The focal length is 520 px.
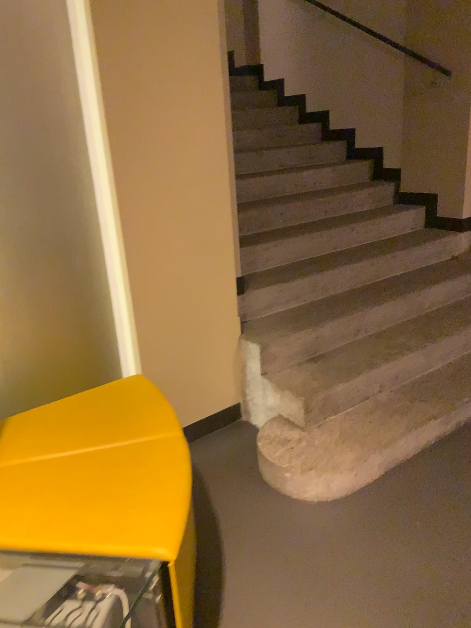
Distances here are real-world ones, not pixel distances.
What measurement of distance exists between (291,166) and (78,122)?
2.26 metres

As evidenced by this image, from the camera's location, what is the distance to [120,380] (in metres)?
2.09

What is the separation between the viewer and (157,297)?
89.1 inches

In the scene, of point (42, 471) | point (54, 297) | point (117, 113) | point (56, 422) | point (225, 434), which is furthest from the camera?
point (225, 434)

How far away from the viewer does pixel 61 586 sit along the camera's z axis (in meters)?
1.23

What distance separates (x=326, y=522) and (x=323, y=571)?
0.76 ft

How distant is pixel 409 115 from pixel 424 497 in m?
2.86

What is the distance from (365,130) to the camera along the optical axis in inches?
168

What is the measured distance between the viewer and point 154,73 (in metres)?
2.01

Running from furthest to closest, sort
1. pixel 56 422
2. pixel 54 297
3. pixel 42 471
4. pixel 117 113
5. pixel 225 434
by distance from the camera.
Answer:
pixel 225 434, pixel 54 297, pixel 117 113, pixel 56 422, pixel 42 471

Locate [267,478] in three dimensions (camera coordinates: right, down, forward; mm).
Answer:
(136, 707, 2156)

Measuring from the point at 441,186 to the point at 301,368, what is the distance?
202 cm

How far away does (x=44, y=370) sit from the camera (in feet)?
7.09

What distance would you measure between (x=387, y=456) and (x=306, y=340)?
2.26 ft

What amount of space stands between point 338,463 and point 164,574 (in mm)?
1029

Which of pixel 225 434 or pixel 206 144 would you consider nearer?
pixel 206 144

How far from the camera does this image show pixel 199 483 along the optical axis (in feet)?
7.27

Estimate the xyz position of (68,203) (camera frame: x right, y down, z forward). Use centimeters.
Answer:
(-66, -41, 207)

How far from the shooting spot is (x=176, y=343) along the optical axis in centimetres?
237

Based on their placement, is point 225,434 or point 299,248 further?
point 299,248

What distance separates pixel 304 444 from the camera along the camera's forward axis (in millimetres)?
2215

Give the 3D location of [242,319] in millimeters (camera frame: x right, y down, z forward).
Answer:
(43, 61, 2678)

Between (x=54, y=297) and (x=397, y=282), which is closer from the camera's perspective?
(x=54, y=297)
